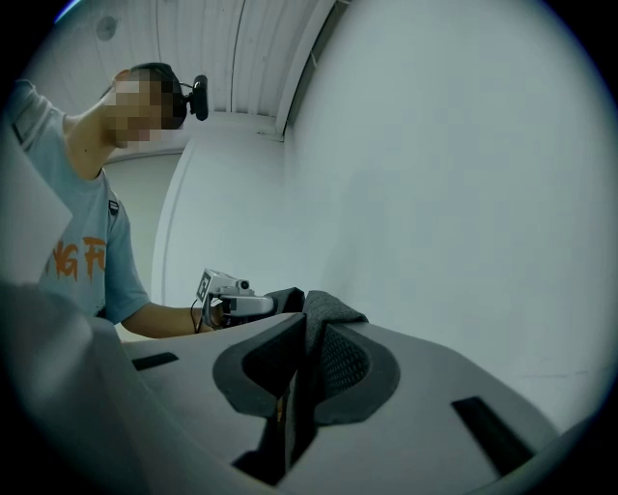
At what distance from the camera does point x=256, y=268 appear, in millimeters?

1122 mm

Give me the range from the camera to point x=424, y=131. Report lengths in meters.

0.213 m

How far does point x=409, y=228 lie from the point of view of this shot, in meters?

0.283 m

